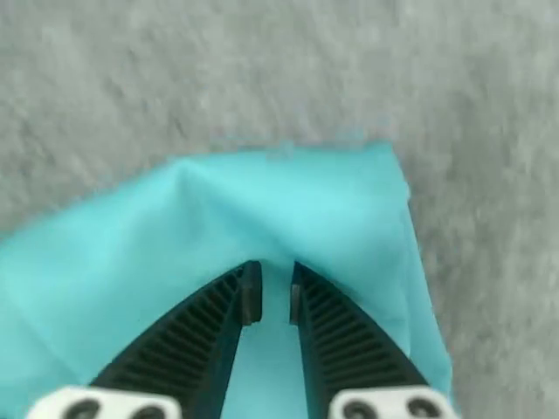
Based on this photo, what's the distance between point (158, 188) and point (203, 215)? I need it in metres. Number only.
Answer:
0.016
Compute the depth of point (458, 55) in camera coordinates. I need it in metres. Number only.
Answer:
0.130
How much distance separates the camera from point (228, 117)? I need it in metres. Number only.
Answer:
0.123
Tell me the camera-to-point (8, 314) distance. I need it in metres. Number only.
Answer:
0.122
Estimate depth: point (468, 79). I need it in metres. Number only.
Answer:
0.133
